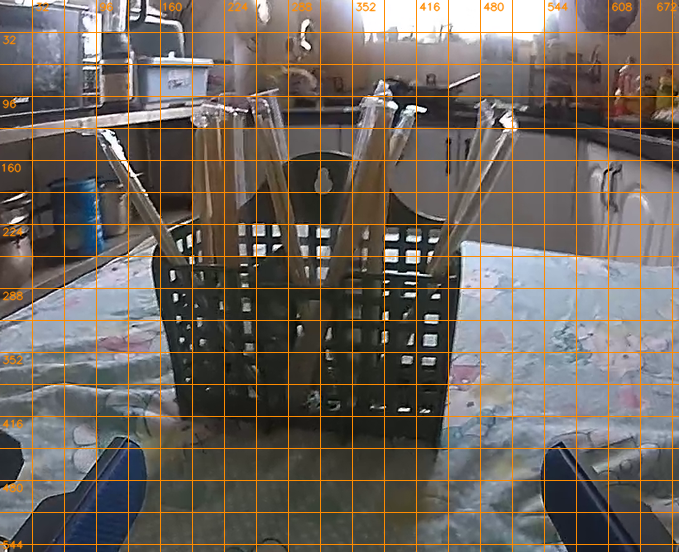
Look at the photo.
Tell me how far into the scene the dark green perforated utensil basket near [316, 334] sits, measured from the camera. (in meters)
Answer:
0.285 meters
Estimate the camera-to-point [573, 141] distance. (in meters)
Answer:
1.543 meters
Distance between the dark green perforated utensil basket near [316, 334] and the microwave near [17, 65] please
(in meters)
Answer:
1.044 meters
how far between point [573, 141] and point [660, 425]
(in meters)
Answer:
1.485 meters
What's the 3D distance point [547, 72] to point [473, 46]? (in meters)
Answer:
0.357 meters
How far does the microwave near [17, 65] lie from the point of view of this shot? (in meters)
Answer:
0.883 meters
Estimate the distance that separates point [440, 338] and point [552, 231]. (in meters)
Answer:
1.559 meters
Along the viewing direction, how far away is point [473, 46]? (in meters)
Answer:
2.056 meters
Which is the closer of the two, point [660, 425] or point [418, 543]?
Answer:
Point [418, 543]
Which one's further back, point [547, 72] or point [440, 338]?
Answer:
Point [547, 72]
